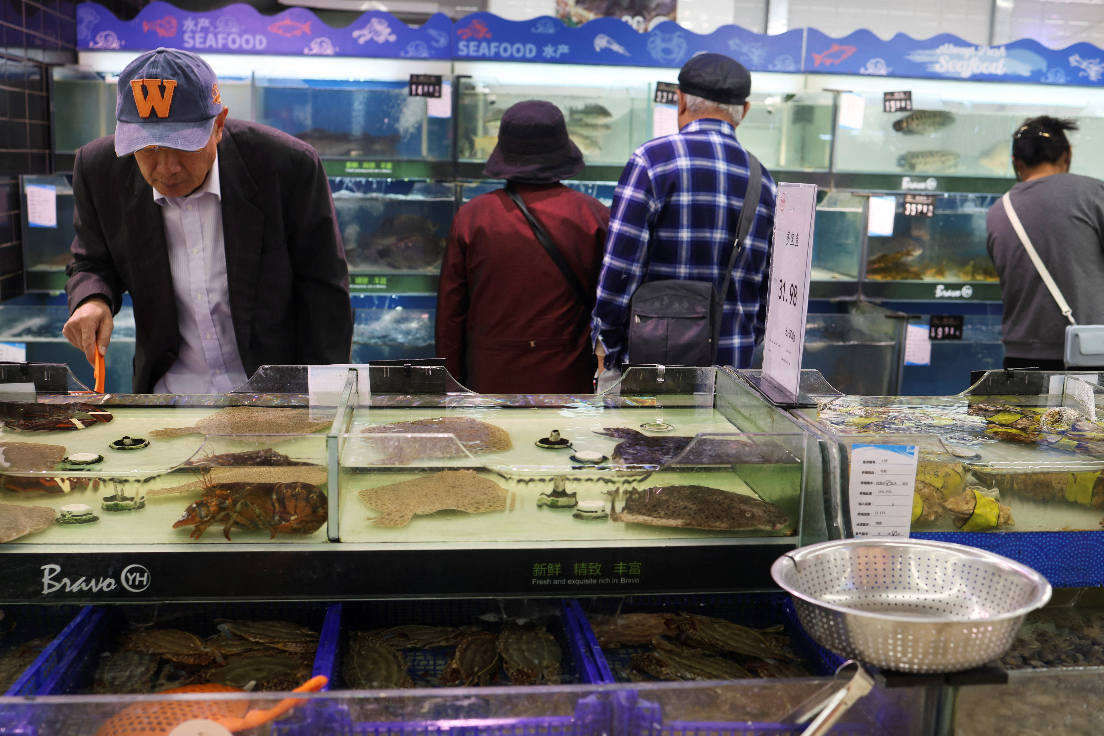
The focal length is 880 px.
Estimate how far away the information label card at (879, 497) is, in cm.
154.1
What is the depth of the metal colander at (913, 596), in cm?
123.8
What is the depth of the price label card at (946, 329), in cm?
498.0
